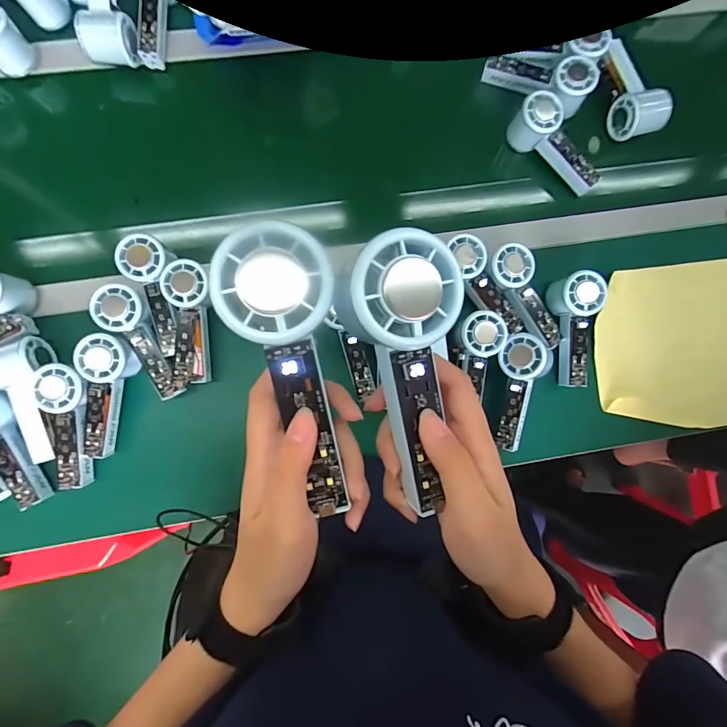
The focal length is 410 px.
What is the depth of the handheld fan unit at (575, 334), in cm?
54.9
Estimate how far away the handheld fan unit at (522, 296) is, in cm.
54.1
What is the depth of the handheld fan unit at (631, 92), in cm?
58.9
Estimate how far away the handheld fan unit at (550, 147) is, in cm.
57.2
